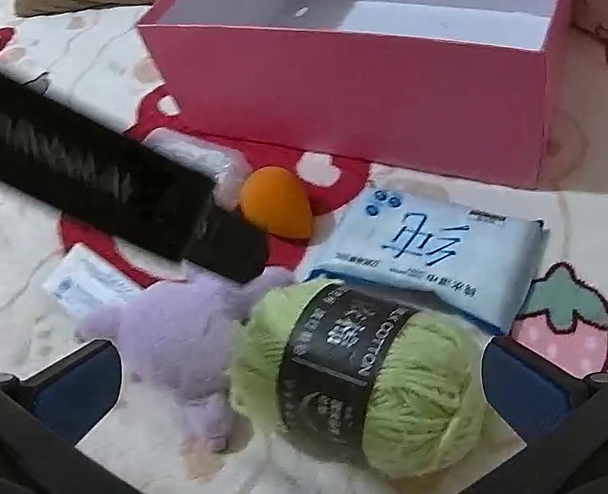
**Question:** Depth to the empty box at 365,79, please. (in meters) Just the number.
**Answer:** 0.35

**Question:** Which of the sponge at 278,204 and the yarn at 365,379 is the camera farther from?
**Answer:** sponge

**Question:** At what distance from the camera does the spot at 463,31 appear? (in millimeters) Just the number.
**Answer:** 470

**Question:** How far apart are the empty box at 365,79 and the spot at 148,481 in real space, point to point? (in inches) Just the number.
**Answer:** 11

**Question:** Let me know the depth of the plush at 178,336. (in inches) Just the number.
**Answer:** 12

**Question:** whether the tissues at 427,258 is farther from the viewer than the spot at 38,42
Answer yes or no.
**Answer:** no

